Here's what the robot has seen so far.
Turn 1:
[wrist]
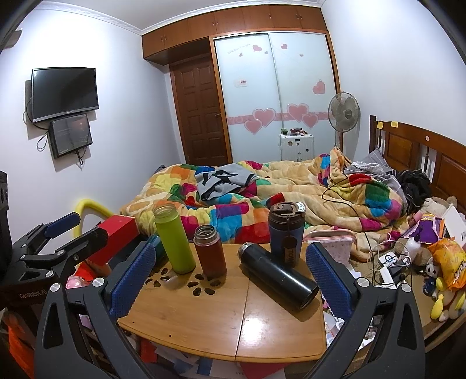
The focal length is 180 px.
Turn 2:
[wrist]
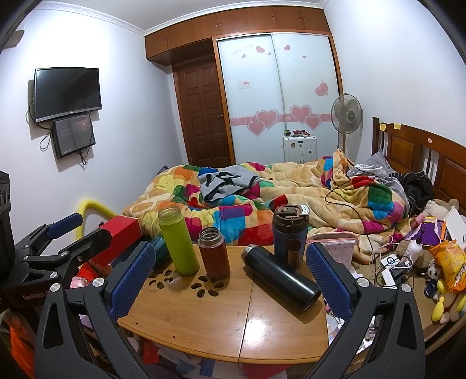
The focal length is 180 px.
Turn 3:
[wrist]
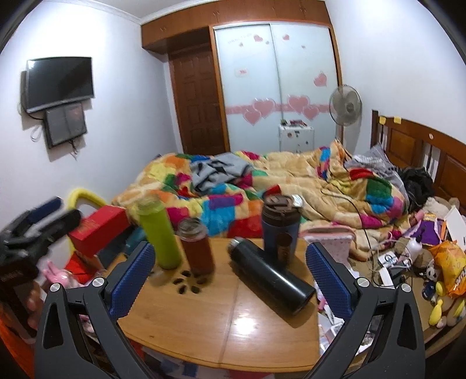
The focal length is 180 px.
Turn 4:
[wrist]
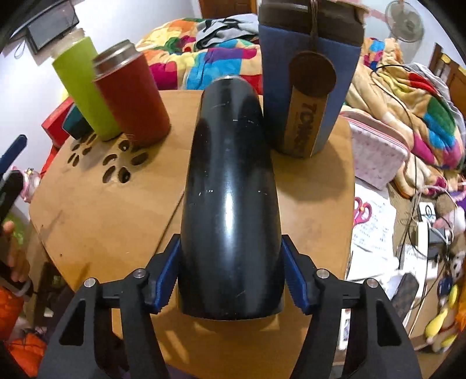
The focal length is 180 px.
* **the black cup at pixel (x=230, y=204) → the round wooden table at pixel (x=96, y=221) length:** 0.17m
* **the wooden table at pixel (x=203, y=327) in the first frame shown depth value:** 0.28m
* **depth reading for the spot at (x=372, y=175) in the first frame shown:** 0.66m
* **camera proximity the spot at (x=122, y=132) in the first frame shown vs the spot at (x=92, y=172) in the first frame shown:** The spot at (x=92, y=172) in the first frame shown
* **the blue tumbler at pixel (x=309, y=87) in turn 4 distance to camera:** 0.10m
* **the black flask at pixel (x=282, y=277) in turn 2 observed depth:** 0.33m
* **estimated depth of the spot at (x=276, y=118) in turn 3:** 2.08m
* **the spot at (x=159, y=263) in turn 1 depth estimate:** 0.47m
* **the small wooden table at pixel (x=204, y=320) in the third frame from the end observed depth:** 0.30m
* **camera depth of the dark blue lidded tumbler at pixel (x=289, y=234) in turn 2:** 0.35m
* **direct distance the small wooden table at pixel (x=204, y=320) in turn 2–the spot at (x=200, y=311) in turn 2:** 0.03m
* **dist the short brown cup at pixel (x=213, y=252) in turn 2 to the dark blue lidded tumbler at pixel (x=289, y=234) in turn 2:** 0.17m
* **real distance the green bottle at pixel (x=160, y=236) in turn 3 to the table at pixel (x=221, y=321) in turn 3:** 0.22m
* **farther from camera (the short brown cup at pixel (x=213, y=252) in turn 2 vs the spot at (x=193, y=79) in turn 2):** The spot at (x=193, y=79) in turn 2
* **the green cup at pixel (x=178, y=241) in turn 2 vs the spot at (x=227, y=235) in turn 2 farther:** The spot at (x=227, y=235) in turn 2
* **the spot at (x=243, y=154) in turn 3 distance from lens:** 1.27m
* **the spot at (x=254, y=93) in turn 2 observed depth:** 2.02m
